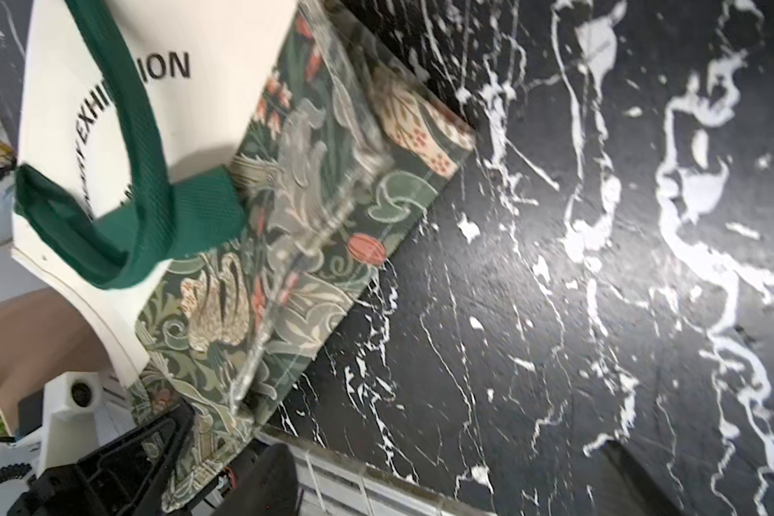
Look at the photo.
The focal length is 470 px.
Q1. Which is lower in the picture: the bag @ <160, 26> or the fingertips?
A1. the fingertips

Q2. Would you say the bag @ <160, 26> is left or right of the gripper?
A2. left

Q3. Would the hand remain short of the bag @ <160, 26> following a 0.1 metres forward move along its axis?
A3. yes

